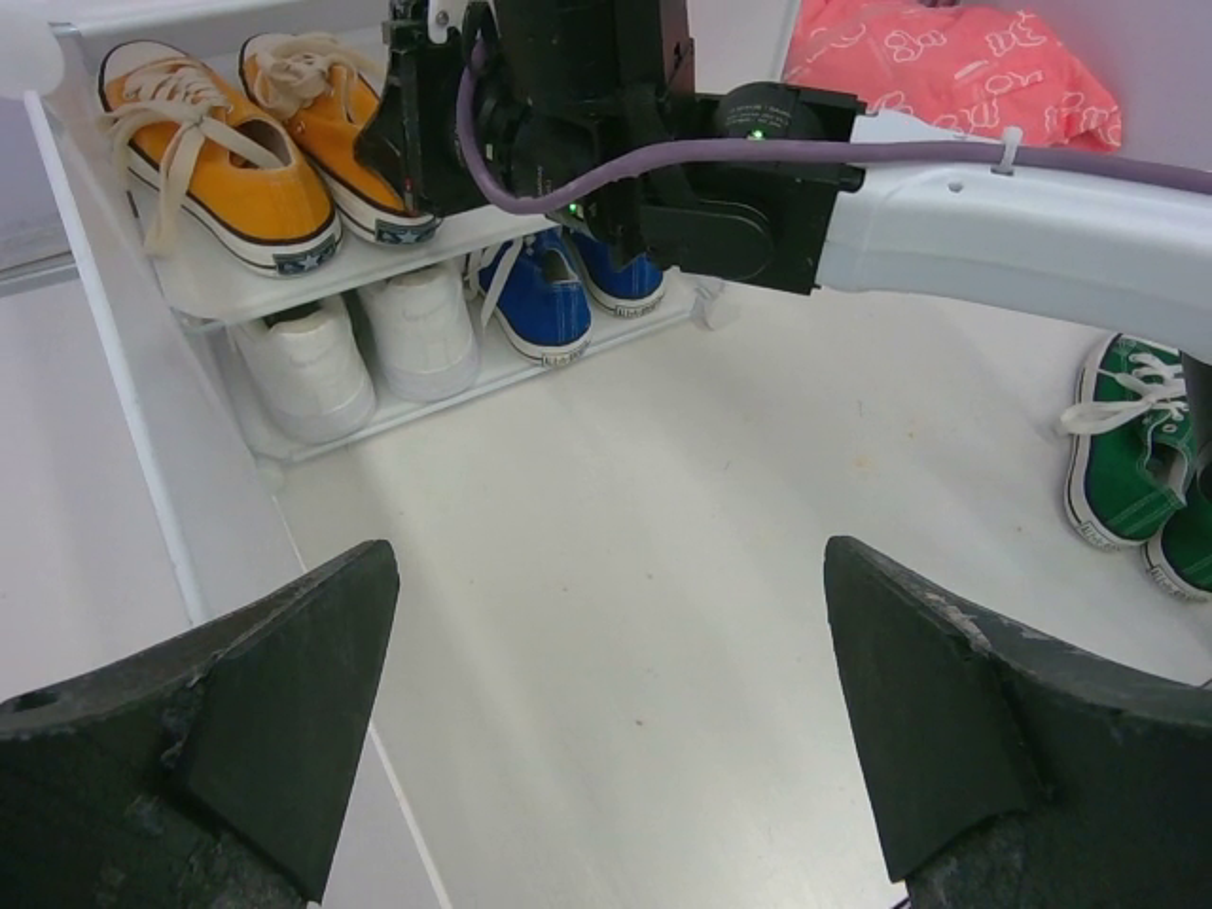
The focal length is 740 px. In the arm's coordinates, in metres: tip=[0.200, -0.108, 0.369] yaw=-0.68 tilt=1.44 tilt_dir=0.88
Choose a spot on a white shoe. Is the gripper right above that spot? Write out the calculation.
White shoe: at (305, 360)
Spot straight below the gripper: (563, 796)
Offset right in the picture ~ -0.178 m
Offset up in the picture ~ 0.244 m
Picture right, in the arm's axes = (cos(yaw), sin(yaw)) = (cos(-0.68), sin(-0.68)) = (0.778, -0.629)
Picture up, in the arm's axes = (-sin(yaw), cos(yaw)) = (0.629, 0.778)
Move = offset right * picture right + offset up * picture up = -0.178 * (0.778, -0.629) + 0.244 * (0.629, 0.778) = (0.015, 0.302) m
Target = tip + move = (0.200, -0.108) + (0.015, 0.302) = (0.215, 0.194) m
Length of the move = sqrt(0.015**2 + 0.302**2) = 0.302 m
Lined up (within 0.02 m)? 0.302 >= 0.02, so no
